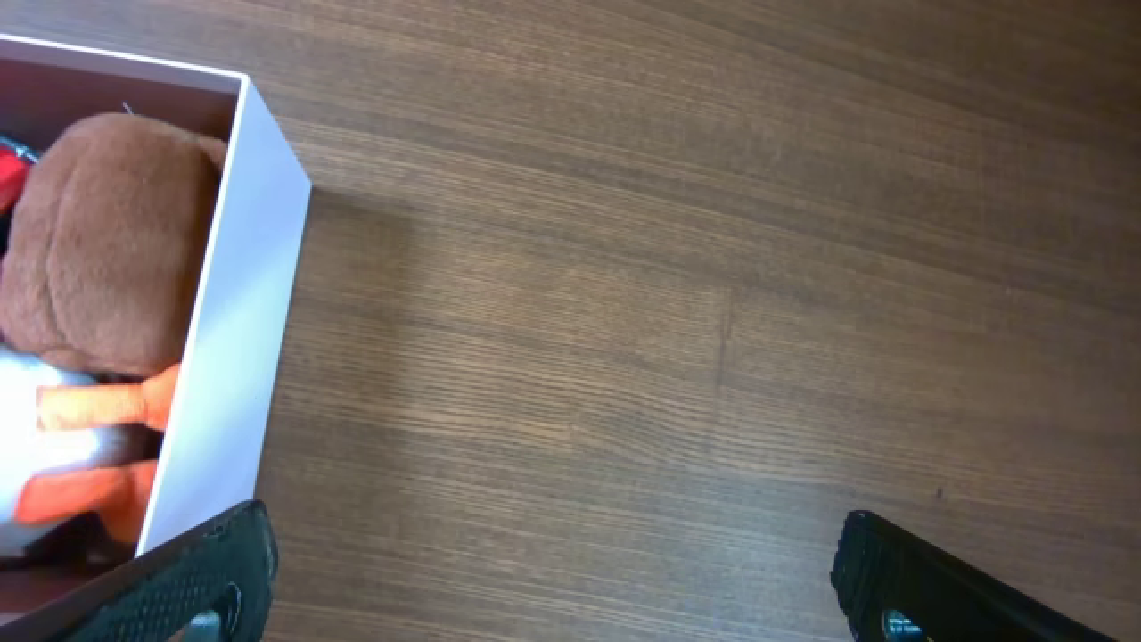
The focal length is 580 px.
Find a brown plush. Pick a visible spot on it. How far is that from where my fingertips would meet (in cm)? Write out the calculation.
Where the fingertips would meet: pixel (564, 531), depth ~ 9.5 cm
Brown plush: pixel (120, 188), depth ~ 20.4 cm
Forward = object depth - fingertip depth = 20.4 - 9.5 = 10.9 cm
Right of the fingertips ~ -15.8 cm
Down from the fingertips ~ -8.1 cm
Distance = sqrt(forward**2 + right**2 + down**2) = sqrt(10.9**2 + (-15.8)**2 + (-8.1)**2) = 20.8 cm
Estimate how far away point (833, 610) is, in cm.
29.5
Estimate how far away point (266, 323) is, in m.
0.255
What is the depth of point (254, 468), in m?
0.260
